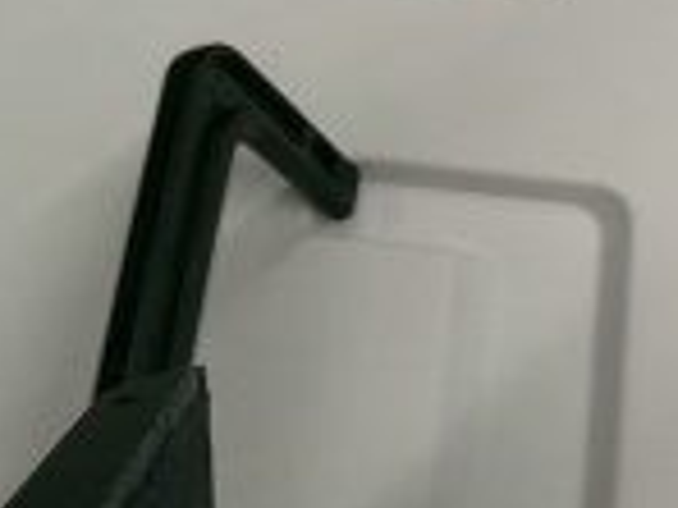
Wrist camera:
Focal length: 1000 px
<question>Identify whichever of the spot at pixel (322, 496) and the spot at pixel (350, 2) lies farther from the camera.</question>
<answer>The spot at pixel (350, 2).</answer>
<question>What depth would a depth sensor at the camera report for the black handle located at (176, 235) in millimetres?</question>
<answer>151 mm.</answer>
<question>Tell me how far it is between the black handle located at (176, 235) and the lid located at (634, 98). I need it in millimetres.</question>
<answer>96 mm.</answer>
